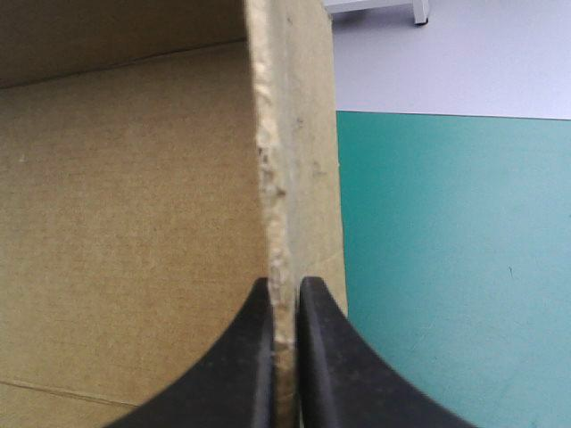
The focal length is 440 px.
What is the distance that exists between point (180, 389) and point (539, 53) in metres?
1.772

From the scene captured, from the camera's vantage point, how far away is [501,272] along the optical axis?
463 millimetres

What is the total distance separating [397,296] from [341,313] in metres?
0.415

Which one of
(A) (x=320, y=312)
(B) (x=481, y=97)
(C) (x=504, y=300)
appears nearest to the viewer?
(A) (x=320, y=312)

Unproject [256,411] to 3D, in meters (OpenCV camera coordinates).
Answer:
(-0.004, 0.031, 0.062)

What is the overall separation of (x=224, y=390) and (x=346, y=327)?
32mm

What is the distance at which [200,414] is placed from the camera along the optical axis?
2.40 inches

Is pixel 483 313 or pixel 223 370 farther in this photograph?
pixel 483 313

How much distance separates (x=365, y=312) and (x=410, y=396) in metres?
0.439

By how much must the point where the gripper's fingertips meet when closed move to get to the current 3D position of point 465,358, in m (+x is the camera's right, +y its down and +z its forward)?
(0.172, 0.126, 0.305)

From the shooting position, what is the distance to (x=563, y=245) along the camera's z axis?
1.495ft

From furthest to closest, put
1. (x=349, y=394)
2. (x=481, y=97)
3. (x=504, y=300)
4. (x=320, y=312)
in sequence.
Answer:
(x=481, y=97) > (x=504, y=300) > (x=320, y=312) > (x=349, y=394)

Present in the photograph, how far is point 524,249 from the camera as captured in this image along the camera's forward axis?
46.9cm

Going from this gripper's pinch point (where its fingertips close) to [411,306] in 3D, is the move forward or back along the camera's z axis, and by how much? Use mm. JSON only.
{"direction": "forward", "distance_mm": 353}

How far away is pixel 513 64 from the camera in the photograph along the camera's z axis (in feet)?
5.025

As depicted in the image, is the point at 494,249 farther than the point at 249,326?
Yes

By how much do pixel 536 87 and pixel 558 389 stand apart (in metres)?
1.306

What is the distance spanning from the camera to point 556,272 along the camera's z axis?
1.454 ft

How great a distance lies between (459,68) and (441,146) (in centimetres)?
117.9

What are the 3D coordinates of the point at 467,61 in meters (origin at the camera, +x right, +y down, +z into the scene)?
(0.665, -0.483, 1.620)

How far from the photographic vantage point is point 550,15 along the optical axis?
1604mm

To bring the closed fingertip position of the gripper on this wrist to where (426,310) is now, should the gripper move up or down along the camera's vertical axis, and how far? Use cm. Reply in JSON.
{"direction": "down", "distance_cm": 9.2}

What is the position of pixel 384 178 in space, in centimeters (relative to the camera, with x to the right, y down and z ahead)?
(13.3, -2.0, 58.8)

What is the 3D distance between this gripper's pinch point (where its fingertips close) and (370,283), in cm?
40.3

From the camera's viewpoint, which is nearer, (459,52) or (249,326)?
(249,326)

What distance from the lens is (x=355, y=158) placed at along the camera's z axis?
0.627 meters

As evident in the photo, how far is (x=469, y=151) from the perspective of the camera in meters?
0.567
